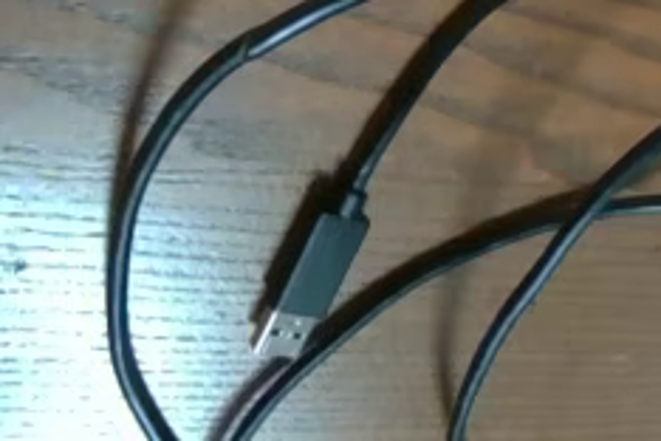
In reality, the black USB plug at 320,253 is 0.016 meters wide.
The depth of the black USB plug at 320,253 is 0.211 meters.
